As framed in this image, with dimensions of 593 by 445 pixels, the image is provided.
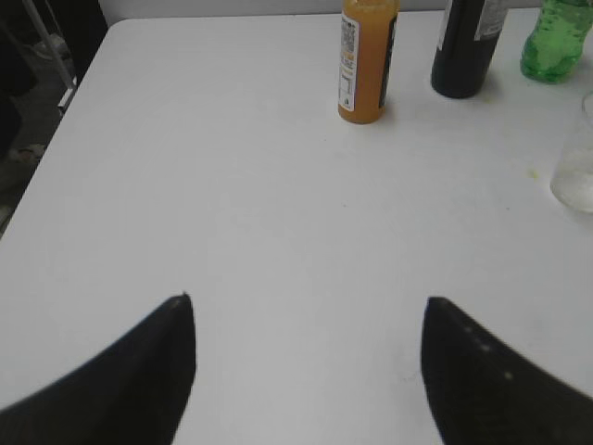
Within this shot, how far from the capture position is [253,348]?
1.120 ft

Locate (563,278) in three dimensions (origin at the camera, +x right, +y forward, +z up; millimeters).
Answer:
(215, 370, -57)

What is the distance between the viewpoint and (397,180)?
445 mm

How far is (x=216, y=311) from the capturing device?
0.36m

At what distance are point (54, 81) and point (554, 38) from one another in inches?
74.40

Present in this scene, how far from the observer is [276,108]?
1.712 ft

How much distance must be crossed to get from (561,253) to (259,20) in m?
0.48

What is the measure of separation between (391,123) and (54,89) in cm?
174.8

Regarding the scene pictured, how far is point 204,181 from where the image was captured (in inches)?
17.79

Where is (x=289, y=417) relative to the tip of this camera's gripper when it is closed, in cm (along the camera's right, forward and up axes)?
(-0.8, 19.1, -10.7)

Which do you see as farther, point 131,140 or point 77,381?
point 131,140

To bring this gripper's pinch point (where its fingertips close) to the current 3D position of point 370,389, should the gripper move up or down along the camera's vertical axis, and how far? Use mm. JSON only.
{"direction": "down", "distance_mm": 92}

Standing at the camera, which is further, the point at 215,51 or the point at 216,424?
the point at 215,51

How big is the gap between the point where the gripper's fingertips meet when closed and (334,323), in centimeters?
24.0

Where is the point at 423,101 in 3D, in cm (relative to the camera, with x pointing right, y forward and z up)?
(14.5, 52.1, 12.0)

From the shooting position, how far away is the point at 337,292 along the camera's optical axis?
0.37 metres

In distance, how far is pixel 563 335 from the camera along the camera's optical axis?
34.1cm

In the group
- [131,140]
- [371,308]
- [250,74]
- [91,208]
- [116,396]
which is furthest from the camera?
[250,74]

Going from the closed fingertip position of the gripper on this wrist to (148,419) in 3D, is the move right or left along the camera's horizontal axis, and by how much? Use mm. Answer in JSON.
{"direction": "left", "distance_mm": 32}

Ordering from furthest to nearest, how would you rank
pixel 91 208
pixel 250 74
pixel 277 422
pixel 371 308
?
1. pixel 250 74
2. pixel 91 208
3. pixel 371 308
4. pixel 277 422

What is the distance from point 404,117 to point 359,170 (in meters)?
0.10

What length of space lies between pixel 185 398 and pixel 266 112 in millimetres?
433

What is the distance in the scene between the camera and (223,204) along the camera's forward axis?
43.2 cm

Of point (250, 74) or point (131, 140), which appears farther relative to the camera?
point (250, 74)

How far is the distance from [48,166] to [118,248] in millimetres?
143

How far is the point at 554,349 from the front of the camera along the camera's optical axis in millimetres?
334

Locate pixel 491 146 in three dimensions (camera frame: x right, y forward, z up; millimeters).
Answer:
(200, 471, 63)
